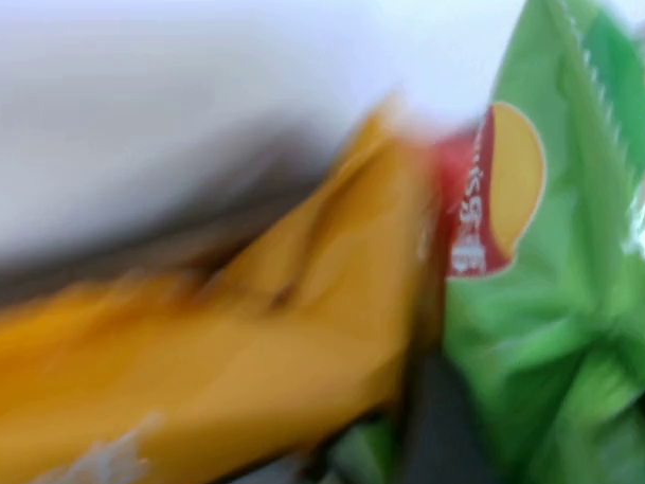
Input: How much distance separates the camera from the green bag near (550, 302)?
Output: 9.1 centimetres
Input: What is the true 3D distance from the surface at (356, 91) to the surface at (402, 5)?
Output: 3.3 centimetres
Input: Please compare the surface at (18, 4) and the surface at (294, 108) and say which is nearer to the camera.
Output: the surface at (18, 4)
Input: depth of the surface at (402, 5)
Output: 21.1 centimetres
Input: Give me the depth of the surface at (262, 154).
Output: 21.6 centimetres
